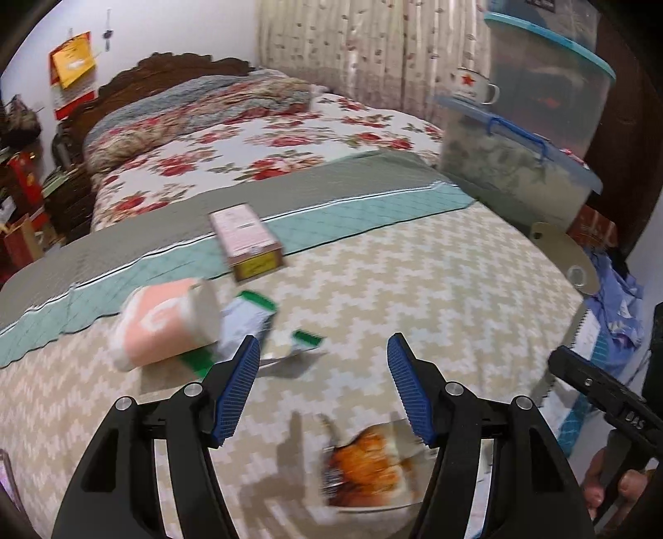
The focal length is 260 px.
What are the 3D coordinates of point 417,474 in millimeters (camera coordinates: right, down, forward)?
(65, 139, 132)

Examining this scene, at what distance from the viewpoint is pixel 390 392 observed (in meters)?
0.179

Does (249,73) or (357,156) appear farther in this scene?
(249,73)

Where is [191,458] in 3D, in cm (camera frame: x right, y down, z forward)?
(-3.4, 4.5, 4.6)

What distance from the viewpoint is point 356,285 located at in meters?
0.256

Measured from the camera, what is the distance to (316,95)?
1261 mm

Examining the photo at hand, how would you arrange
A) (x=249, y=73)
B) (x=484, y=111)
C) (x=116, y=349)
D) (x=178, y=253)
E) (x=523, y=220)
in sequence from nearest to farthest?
(x=116, y=349), (x=178, y=253), (x=484, y=111), (x=523, y=220), (x=249, y=73)

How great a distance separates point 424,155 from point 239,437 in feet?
3.079

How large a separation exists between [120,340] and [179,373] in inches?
2.26

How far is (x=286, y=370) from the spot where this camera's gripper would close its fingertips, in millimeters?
75

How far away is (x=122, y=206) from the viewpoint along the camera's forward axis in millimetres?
515

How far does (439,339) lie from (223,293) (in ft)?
0.692

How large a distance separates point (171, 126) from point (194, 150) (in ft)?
1.208

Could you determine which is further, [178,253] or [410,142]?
[410,142]

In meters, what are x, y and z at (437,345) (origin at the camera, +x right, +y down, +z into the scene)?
(0.102, 0.060, 0.209)

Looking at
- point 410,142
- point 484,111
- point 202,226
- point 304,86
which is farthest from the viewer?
point 304,86

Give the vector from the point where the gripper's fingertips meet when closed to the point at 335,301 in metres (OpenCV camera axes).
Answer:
(0.009, -0.013, 0.109)

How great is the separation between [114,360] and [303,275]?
0.198 m

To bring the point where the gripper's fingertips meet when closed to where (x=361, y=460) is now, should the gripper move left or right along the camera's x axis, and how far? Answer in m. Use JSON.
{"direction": "right", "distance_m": 0.023}

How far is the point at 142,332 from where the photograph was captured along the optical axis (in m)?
0.148

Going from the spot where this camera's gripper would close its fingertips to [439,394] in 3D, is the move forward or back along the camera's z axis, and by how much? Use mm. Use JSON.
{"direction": "back", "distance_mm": 57}

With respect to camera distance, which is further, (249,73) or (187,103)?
(249,73)

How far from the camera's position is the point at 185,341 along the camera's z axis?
162 millimetres

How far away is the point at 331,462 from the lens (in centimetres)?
13.0

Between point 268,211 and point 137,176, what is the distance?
71.3 centimetres

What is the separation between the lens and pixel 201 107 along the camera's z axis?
43.04 inches

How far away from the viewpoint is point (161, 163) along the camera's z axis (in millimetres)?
735
